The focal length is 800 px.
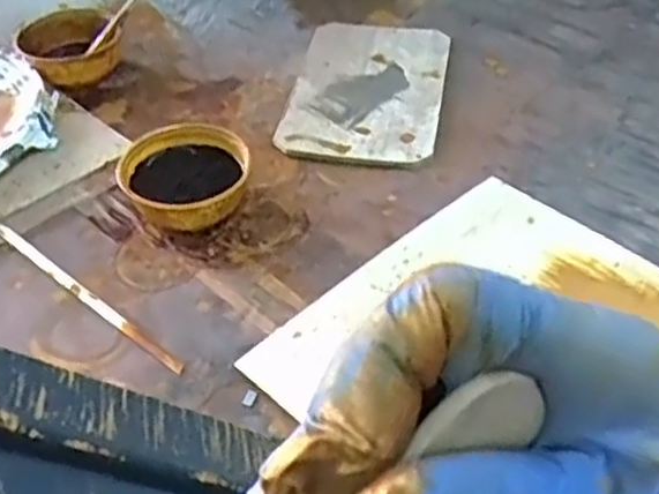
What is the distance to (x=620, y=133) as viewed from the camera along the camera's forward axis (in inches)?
31.52

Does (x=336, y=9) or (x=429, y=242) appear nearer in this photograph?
(x=429, y=242)

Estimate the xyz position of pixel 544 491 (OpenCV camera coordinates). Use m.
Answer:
(0.037, 0.042, 0.138)

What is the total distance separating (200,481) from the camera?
29.1 centimetres

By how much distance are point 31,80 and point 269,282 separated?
0.374 m

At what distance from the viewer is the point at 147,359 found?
0.608 m

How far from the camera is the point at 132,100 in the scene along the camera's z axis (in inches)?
34.25

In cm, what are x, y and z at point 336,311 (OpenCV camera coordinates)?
(0.5, 5.0, 63.3)

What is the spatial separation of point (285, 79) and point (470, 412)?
764 mm

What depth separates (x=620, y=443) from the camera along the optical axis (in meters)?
0.140

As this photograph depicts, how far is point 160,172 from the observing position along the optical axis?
74.8cm

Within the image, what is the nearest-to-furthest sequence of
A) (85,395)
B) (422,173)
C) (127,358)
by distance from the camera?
(85,395) < (127,358) < (422,173)

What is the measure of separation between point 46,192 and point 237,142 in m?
0.185

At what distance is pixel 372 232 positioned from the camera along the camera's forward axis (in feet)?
2.323

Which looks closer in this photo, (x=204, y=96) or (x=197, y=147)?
(x=197, y=147)

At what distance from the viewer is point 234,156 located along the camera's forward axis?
2.403 feet

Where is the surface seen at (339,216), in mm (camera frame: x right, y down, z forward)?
(9, -27, 721)

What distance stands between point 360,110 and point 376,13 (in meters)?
0.213

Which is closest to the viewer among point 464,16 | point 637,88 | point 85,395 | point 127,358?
point 85,395

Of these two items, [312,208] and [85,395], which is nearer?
[85,395]

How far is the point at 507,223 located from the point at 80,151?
41.8 centimetres

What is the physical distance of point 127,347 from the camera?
614mm
